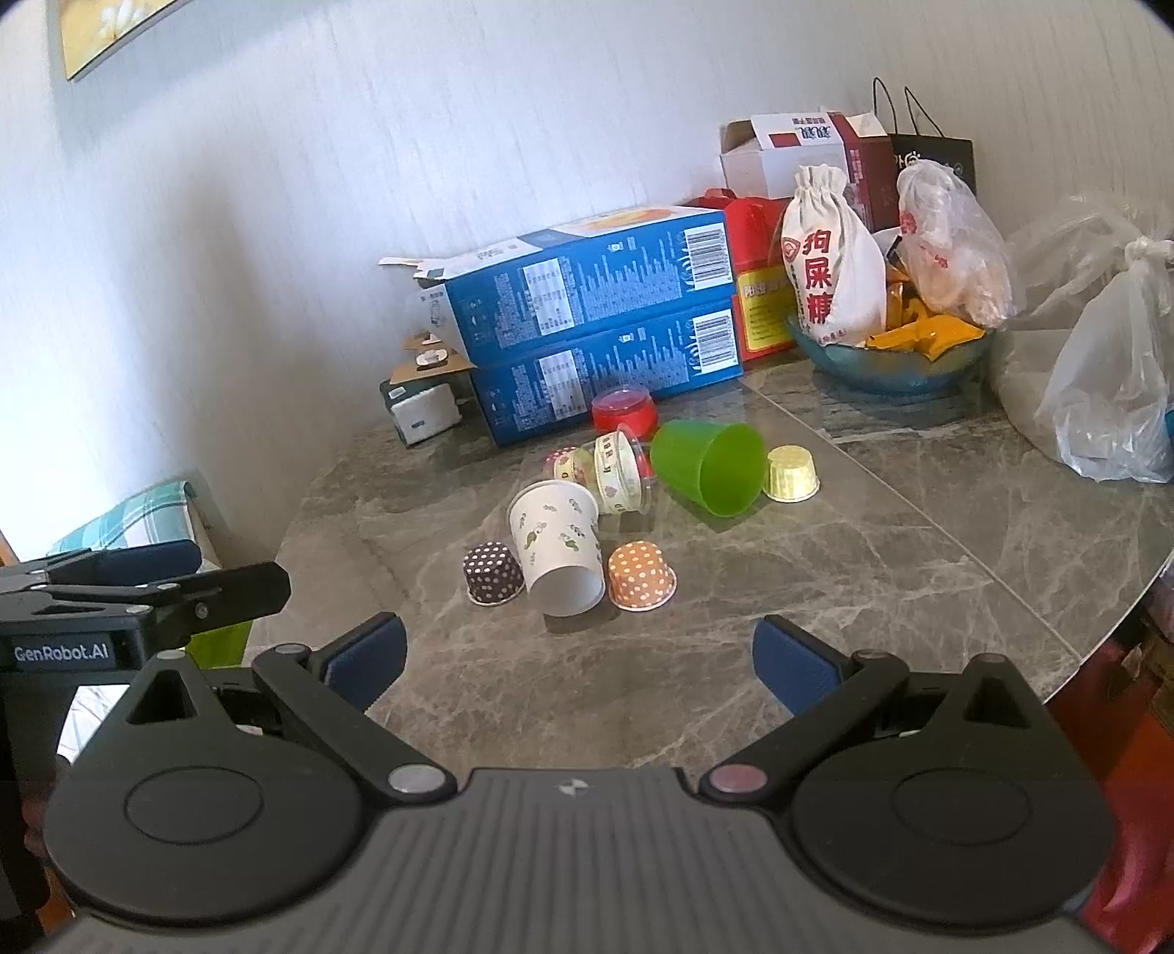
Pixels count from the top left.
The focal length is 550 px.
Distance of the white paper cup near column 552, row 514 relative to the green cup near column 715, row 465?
13.3 cm
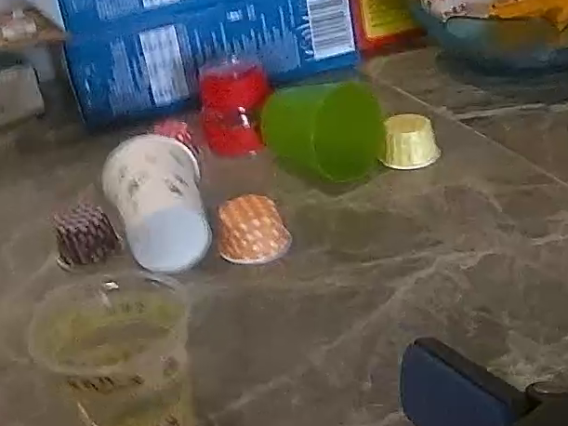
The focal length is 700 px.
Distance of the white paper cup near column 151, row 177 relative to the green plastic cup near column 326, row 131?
13.8 cm
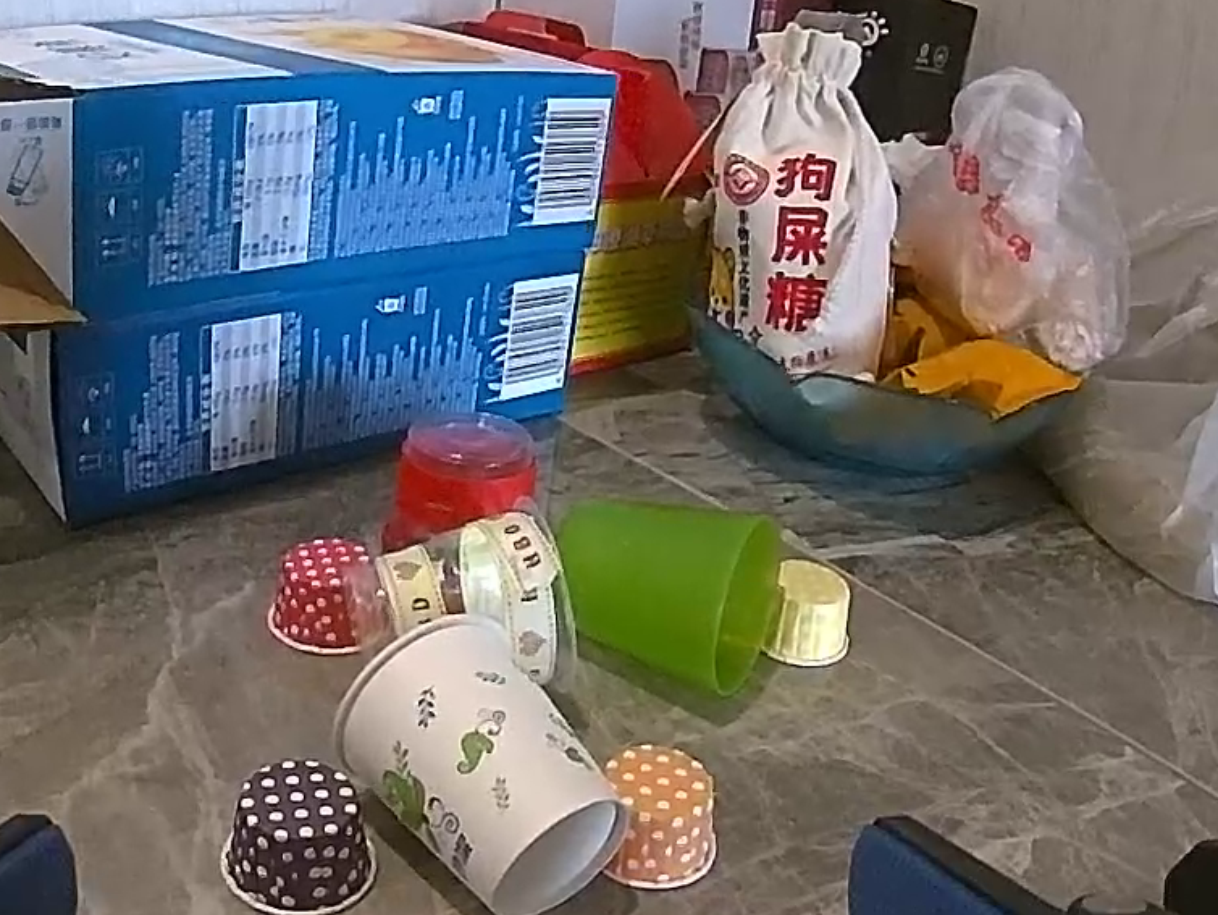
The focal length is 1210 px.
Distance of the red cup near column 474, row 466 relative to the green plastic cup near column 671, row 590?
9.5 cm
